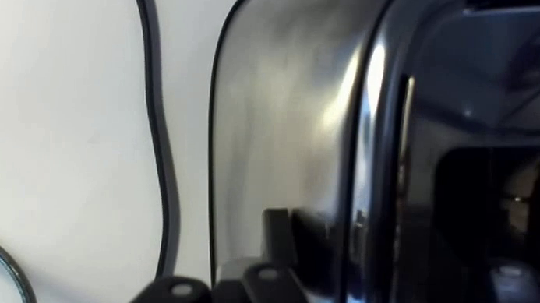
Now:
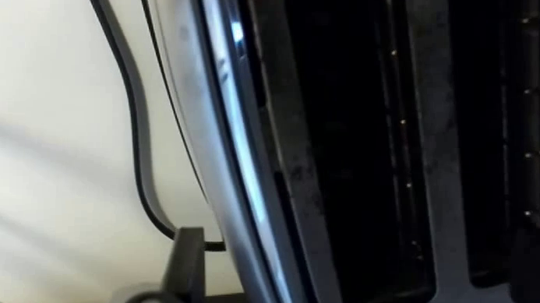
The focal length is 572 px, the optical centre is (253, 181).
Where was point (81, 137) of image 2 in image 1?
out of view
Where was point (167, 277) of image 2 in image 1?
on the gripper
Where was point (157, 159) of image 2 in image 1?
out of view
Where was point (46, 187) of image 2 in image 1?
out of view
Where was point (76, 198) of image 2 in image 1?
out of view
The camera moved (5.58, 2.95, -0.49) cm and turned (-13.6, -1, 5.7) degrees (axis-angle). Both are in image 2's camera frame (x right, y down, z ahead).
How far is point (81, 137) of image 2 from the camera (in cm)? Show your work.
Same point in image 1: out of view, so can't triangulate
Depth ≈ 35.3 cm
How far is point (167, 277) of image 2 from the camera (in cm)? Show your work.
Same point in image 1: it moves with the camera, so can't triangulate
Depth ≈ 12.6 cm
